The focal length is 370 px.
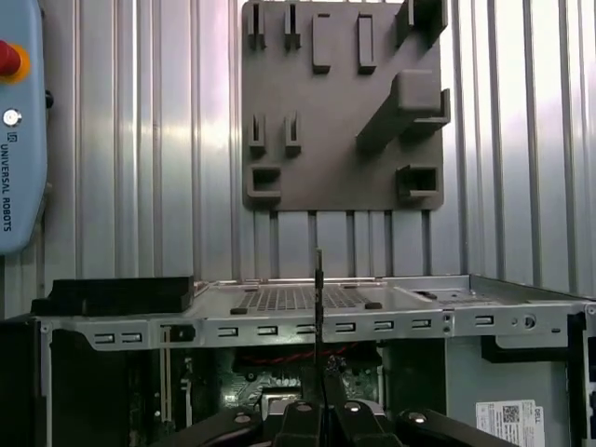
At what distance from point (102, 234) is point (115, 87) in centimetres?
15.3

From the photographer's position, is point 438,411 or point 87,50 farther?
point 87,50

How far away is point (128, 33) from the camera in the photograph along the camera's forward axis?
0.38 meters

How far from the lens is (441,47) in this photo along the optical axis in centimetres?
39.1

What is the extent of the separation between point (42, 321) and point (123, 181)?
0.649 feet

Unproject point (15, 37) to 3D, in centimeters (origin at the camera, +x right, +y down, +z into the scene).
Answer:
(-25.7, -17.4, 33.4)

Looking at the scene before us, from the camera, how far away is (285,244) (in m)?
0.38

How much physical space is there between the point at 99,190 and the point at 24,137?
0.08m

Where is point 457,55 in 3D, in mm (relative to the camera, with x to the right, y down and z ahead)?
(173, -186, 393)

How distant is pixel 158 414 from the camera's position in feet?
1.14

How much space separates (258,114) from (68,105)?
0.642 ft

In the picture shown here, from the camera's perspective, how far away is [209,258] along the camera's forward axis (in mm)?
377

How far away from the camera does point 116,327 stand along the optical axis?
0.670 ft

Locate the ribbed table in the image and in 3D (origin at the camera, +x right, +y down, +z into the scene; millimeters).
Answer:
(141, 140), at (-160, -91, 377)

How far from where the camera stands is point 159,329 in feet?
0.68

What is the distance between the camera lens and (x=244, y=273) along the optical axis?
37.8 cm

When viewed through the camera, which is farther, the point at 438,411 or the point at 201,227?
the point at 201,227

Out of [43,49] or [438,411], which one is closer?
[438,411]
